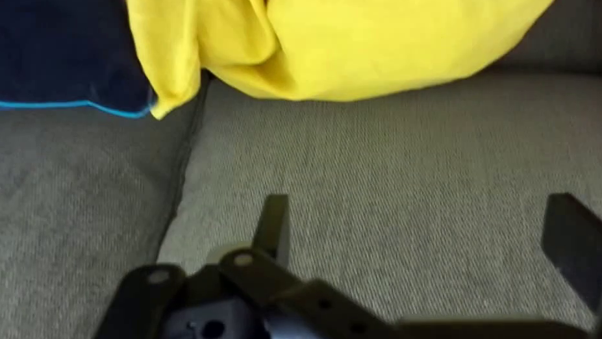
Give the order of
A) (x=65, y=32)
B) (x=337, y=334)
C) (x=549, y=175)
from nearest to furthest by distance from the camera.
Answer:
(x=337, y=334)
(x=65, y=32)
(x=549, y=175)

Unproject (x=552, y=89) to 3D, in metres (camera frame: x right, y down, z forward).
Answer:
(0.278, -0.089, 0.508)

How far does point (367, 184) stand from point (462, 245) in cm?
10.2

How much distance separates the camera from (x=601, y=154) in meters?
0.446

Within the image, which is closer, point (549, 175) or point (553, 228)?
point (553, 228)

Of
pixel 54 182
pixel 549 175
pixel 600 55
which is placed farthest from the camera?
pixel 600 55

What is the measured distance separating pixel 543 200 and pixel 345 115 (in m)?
0.207

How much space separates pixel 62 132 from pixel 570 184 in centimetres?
50.5

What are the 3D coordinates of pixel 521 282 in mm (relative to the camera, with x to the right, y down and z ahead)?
(183, 93, 390)

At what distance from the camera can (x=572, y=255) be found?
14.0cm

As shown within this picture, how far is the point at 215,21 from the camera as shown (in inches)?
14.07

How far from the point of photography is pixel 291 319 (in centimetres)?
9.0

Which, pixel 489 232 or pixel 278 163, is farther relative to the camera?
pixel 278 163

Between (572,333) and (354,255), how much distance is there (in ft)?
1.077

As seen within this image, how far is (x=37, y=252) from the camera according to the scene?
451 mm

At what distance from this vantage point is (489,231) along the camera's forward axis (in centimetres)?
41.2

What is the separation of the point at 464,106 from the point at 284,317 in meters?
0.454

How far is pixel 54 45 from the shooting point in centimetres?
32.6

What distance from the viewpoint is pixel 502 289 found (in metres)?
0.388

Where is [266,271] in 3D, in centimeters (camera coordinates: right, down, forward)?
(-0.8, 2.4, 11.3)

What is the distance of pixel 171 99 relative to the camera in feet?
1.152

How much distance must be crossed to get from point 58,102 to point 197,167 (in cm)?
20.7

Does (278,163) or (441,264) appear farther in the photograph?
(278,163)
